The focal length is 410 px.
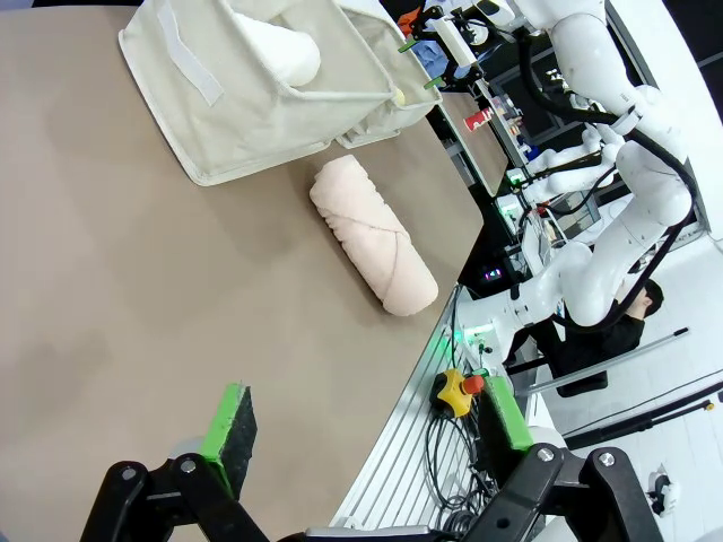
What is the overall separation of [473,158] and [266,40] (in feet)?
5.666

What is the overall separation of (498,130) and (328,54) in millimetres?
2660

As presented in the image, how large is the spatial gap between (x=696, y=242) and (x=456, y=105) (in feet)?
9.612

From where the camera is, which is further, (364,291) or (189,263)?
(364,291)

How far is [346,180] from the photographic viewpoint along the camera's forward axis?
18.61 inches

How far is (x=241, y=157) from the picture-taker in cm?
36.8

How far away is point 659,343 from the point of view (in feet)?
3.213

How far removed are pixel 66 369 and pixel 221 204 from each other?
0.222m

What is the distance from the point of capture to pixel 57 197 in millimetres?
248

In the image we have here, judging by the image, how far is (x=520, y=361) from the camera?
267.8cm

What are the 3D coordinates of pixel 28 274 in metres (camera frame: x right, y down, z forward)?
(-0.227, -0.002, 0.214)

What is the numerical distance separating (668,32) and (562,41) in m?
3.871

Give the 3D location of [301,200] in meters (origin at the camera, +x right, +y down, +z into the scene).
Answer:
(-0.073, -0.093, 0.487)

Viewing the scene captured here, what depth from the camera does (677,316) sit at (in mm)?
2462

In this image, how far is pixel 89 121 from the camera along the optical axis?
0.288 meters

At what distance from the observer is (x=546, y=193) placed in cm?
192.0

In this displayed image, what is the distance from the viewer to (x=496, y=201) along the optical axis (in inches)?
77.27

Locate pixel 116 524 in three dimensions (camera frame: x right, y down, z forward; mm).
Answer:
(-57, 58, 71)

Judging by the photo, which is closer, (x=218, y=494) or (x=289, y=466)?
(x=218, y=494)

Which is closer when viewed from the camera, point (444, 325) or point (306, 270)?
point (306, 270)

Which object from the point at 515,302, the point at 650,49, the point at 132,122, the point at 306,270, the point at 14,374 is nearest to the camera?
the point at 14,374

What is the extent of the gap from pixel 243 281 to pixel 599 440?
684mm

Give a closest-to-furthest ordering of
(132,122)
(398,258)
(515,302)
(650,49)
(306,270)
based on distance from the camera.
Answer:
(132,122) → (306,270) → (398,258) → (515,302) → (650,49)
